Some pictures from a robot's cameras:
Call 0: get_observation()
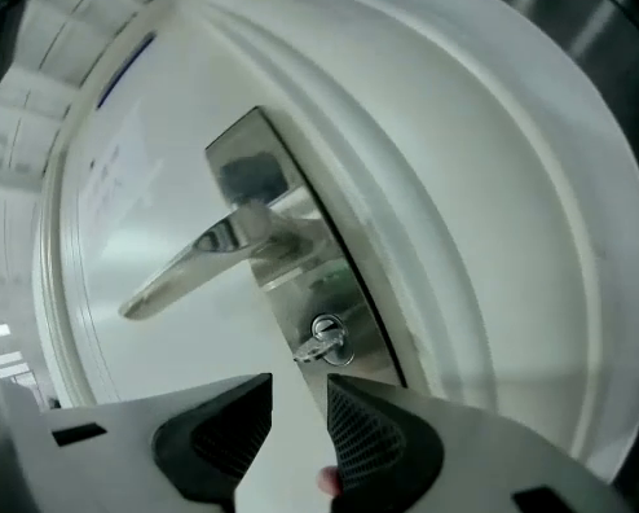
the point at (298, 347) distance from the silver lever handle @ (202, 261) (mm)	93
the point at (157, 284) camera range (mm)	88
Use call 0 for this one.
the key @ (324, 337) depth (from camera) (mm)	129
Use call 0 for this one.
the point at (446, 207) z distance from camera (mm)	94
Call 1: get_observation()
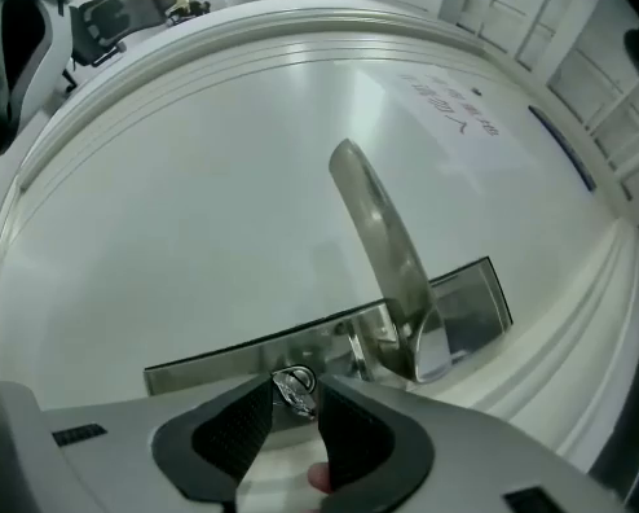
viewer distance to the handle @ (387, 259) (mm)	94
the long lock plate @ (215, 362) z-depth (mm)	122
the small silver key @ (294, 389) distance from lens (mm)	114
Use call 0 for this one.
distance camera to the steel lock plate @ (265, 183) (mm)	145
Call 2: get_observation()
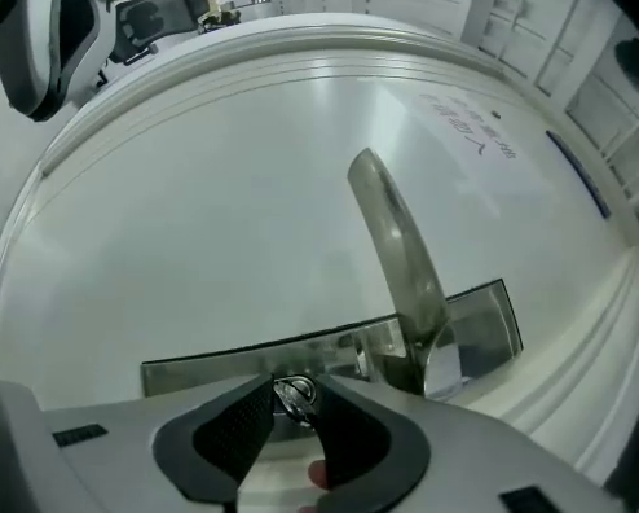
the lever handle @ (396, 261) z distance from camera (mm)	92
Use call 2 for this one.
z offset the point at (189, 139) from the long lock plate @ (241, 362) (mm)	120
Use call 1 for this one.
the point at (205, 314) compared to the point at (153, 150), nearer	point at (205, 314)
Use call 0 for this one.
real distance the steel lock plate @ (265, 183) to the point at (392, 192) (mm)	93
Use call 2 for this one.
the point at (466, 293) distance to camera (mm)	149
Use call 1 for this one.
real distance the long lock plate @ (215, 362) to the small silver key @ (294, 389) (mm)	64
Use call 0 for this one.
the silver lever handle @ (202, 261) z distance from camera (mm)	86
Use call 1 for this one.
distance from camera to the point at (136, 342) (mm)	123
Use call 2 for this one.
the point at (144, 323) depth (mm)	129
